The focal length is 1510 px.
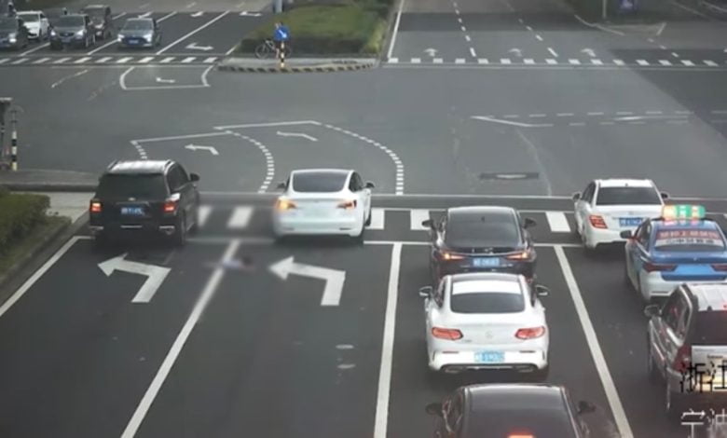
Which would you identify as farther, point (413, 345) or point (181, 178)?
point (181, 178)

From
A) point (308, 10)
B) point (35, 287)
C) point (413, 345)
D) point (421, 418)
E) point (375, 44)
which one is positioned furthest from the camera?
point (308, 10)

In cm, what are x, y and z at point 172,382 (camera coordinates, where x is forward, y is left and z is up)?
(1864, 235, -202)

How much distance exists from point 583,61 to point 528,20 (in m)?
20.6

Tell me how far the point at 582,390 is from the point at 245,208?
13.3 meters

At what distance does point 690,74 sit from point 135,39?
2377 cm

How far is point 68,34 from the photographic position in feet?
213

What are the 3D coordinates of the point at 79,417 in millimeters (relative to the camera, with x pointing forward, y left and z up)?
(17297, 3253, -2281)

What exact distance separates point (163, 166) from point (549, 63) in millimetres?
32650

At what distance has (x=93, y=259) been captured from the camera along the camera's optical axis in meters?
26.1

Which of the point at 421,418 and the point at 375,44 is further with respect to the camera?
the point at 375,44

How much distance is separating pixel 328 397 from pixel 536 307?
2.74 m

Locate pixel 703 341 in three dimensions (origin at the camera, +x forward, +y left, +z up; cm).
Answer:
(1568, -353, -127)

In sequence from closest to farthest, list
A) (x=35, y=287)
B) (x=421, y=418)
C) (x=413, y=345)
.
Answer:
(x=421, y=418) < (x=413, y=345) < (x=35, y=287)

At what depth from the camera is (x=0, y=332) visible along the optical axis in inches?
838

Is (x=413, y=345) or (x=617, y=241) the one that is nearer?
(x=413, y=345)

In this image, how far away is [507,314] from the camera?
17891 mm

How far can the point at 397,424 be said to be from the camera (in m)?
16.8

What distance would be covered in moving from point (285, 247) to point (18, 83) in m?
27.9

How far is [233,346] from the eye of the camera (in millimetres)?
20312

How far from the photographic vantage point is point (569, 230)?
2872 centimetres

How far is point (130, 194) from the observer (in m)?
26.7

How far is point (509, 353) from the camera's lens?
58.0 ft
